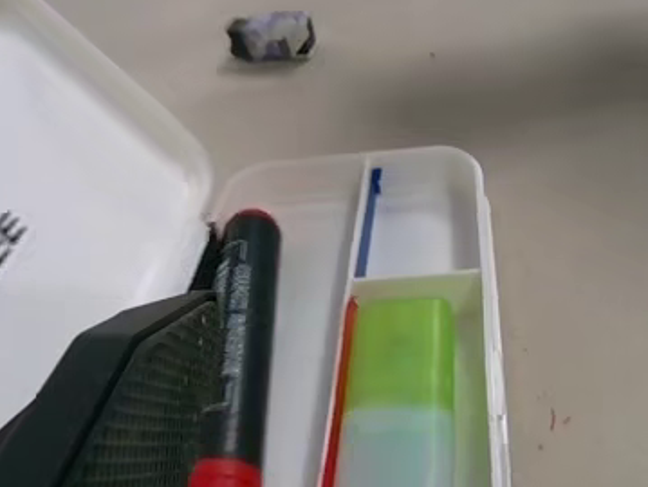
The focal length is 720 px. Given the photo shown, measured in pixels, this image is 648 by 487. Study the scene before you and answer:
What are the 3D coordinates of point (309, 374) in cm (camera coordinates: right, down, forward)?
(-0.4, 3.5, 18.9)

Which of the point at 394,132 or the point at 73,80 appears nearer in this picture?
the point at 73,80

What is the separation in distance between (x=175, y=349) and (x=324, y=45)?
26.0 cm

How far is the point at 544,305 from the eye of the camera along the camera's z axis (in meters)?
0.19

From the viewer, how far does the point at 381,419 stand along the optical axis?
0.16 m

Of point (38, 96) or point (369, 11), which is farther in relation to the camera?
point (369, 11)

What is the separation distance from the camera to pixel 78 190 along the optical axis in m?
0.20

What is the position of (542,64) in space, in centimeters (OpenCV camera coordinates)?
(8.7, -7.2, 27.7)

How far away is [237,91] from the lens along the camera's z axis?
0.31m

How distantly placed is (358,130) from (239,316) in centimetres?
11.3

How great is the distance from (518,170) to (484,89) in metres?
0.06

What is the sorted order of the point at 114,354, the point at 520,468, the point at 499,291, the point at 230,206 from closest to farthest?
the point at 114,354 < the point at 520,468 < the point at 499,291 < the point at 230,206

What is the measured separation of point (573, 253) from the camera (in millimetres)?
198

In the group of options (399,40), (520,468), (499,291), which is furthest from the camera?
(399,40)

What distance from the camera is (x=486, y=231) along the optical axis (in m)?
0.20

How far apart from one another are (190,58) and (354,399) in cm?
22.7

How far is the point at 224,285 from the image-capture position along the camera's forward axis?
0.19 m

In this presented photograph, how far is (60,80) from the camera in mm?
210

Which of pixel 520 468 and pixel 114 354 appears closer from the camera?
pixel 114 354

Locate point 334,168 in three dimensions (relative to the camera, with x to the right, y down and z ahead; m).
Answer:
(0.004, -0.025, 0.239)

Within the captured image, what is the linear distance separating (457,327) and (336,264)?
0.05 metres

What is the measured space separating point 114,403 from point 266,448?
9.8 cm

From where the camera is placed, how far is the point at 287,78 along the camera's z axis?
313 millimetres
